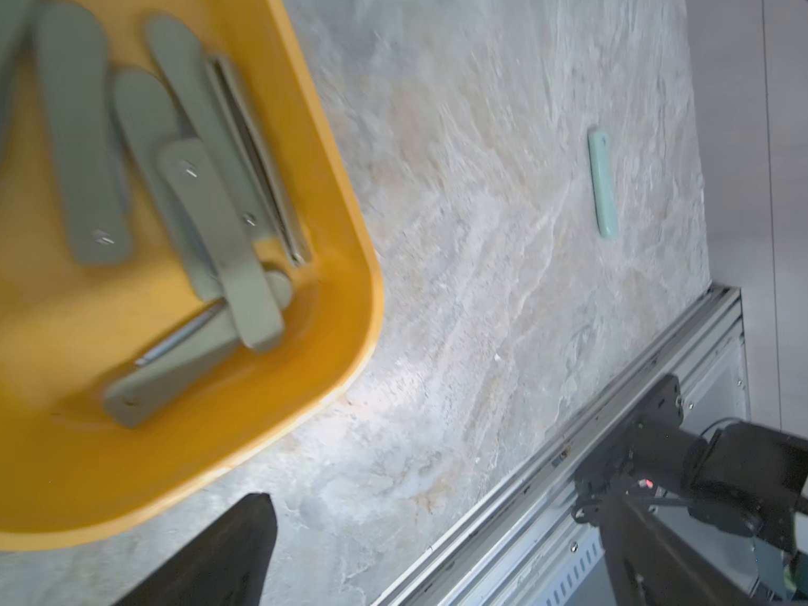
In the gripper's forward direction, the gap from the tips to the yellow tray at 54,477 measures 1.3 in.
Horizontally, the yellow tray at 54,477 is offset from the gripper to the left.
